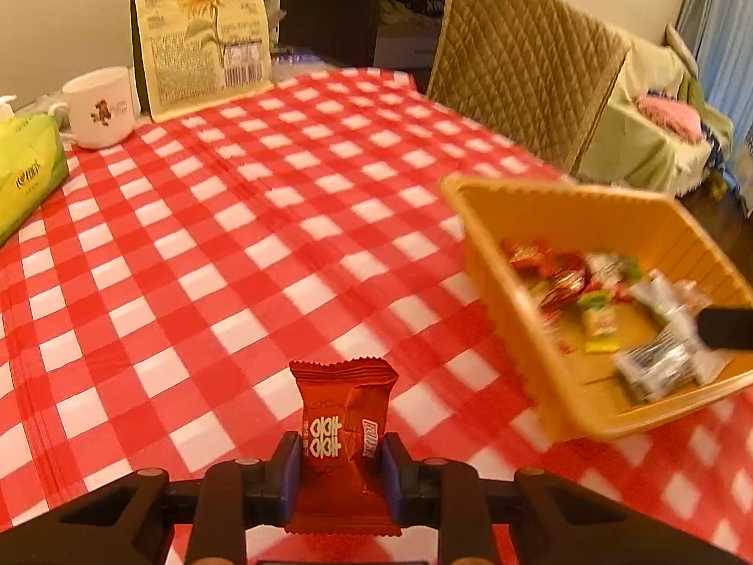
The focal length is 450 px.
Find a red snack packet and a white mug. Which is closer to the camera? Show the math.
Red snack packet: pixel (343, 396), depth ≈ 14.3 cm
White mug: pixel (98, 100), depth ≈ 39.0 cm
Compare the depths: 14.3 < 39.0
Answer: red snack packet
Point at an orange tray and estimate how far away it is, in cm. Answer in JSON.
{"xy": [578, 393], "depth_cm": 18.6}
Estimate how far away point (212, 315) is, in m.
0.29
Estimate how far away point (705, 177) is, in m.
2.36
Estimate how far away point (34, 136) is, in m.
0.32
